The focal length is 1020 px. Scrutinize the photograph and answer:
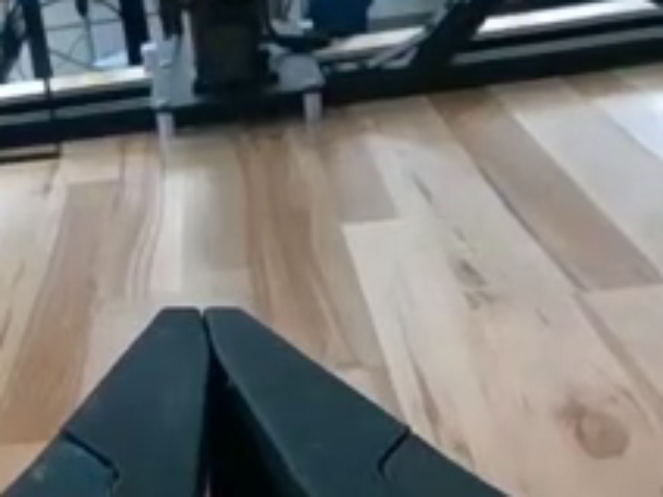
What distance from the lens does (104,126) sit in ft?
2.466

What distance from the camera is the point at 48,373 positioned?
45.7 cm

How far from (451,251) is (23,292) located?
8.86 inches

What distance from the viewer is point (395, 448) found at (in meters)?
0.076

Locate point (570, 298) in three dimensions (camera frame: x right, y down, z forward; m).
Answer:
(0.104, 0.022, 0.490)

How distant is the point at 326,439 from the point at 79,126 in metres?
0.707

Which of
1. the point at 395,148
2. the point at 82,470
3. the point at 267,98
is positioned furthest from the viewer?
the point at 267,98

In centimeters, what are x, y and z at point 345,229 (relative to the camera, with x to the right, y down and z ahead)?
(0.5, -1.1, 57.1)

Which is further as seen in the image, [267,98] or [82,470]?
[267,98]

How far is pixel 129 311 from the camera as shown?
0.505 meters

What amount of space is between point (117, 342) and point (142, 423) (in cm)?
41.2

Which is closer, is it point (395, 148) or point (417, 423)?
point (417, 423)

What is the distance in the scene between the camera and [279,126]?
0.731 metres

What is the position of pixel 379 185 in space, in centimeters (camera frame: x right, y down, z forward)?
(2.6, -3.8, 62.3)

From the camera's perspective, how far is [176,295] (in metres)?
0.516

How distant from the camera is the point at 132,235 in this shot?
583 mm

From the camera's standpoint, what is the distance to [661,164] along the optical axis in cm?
61.9

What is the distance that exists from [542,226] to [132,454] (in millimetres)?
503

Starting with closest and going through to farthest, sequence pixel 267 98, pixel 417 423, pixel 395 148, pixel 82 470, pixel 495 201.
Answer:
pixel 82 470, pixel 417 423, pixel 495 201, pixel 395 148, pixel 267 98

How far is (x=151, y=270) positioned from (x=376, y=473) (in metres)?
0.483

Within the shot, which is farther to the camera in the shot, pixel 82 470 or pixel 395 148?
pixel 395 148

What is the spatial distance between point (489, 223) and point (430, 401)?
0.549ft

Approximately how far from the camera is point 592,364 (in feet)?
1.450
